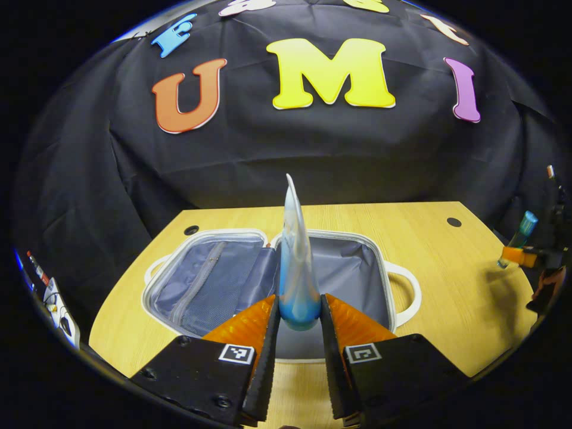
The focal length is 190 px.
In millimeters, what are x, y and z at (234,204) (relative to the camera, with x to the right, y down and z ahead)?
(-179, -39, 644)

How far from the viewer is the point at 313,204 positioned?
609mm

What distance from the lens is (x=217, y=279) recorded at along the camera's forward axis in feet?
1.038

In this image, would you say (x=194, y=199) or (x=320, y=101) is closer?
(x=320, y=101)

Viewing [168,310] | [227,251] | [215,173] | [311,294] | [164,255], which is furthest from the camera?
[215,173]

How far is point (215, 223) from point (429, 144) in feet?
2.395

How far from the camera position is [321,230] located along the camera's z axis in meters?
0.384

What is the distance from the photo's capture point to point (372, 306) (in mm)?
253

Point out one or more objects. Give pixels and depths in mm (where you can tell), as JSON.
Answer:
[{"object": "wooden table", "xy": [459, 298]}, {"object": "squeeze tube", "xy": [297, 268]}, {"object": "suitcase", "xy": [400, 280], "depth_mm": 303}]

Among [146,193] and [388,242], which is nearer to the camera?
[388,242]

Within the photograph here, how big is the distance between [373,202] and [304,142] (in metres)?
0.311

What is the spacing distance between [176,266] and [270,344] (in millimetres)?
351

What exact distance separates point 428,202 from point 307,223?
0.449 metres

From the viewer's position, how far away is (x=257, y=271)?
297 mm

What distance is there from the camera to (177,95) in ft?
1.468

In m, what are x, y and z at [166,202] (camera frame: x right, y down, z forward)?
(-0.501, -0.060, 0.684)

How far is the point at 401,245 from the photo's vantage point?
39.4cm

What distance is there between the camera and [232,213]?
62.5 centimetres
